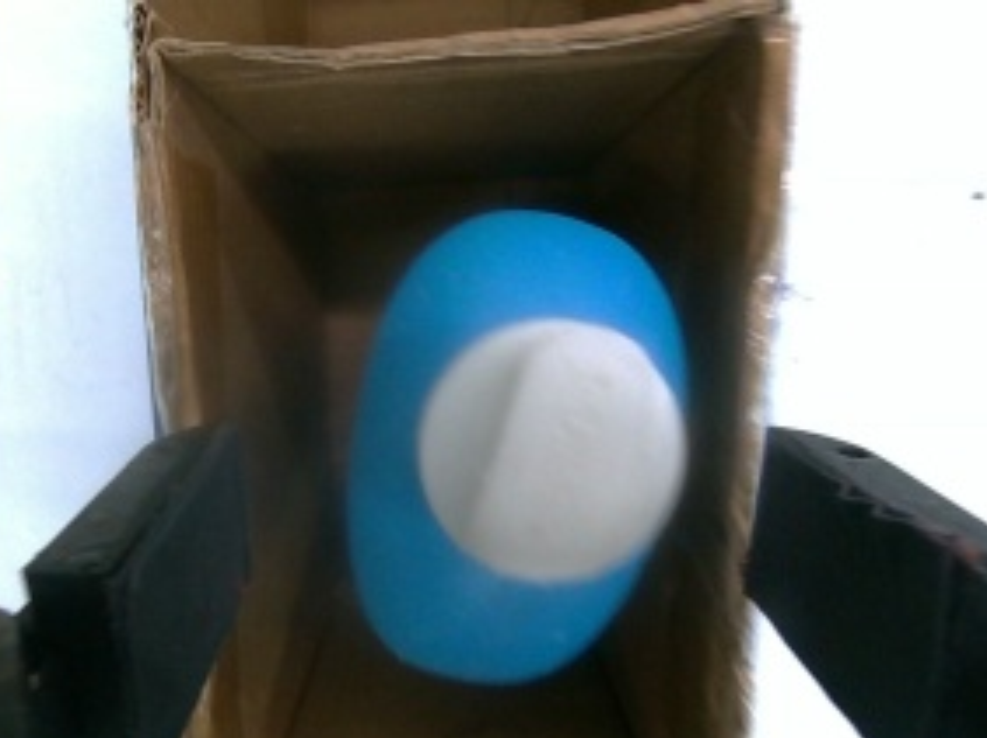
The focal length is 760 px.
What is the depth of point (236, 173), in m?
0.160
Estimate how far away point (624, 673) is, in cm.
18.4
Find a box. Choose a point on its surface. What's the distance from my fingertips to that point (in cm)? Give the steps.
Where the fingertips would meet: at (485, 471), depth ≈ 11.4 cm
Box: at (351, 120), depth ≈ 15.6 cm
Forward = object depth - fingertip depth = 15.6 - 11.4 = 4.2 cm
Right of the fingertips ≈ -2.4 cm
Down from the fingertips ≈ -6.9 cm
Total distance = sqrt(forward^2 + right^2 + down^2) = sqrt(4.2^2 + (-2.4)^2 + (-6.9)^2) = 8.4 cm
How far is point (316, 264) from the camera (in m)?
0.260
